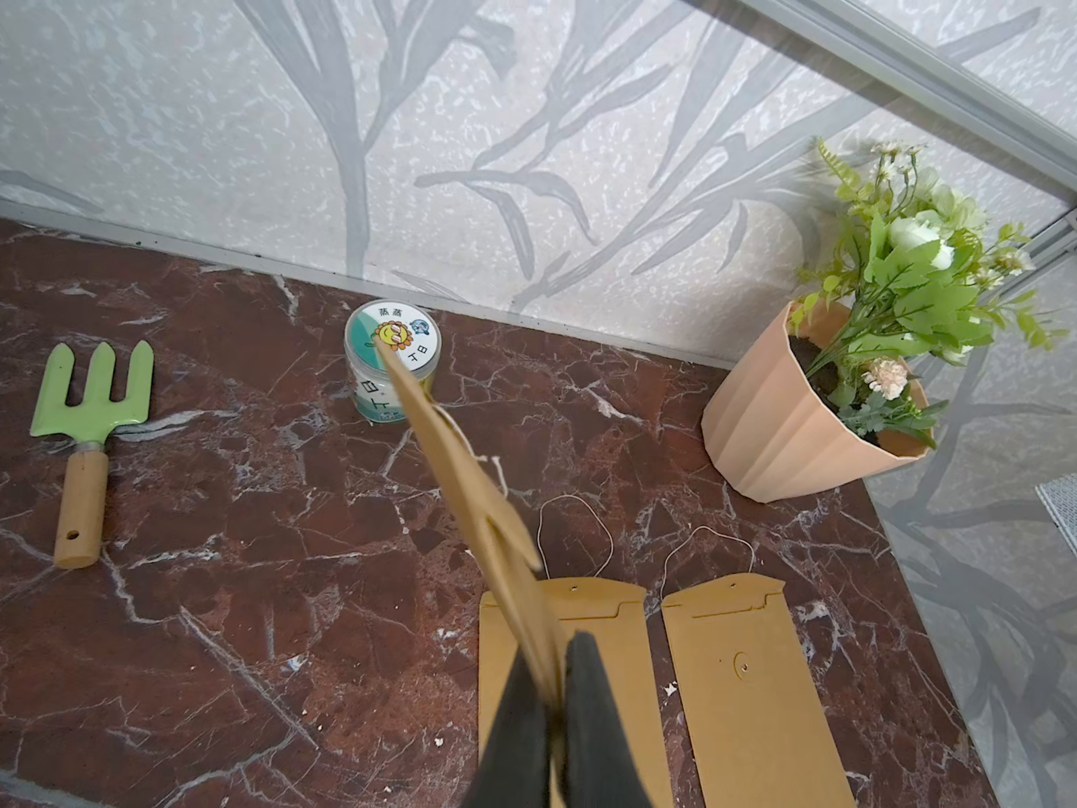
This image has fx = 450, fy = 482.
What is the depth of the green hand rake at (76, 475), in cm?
37.1
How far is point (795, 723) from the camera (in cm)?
46.4
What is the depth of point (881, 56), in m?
0.38
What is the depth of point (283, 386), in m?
0.45
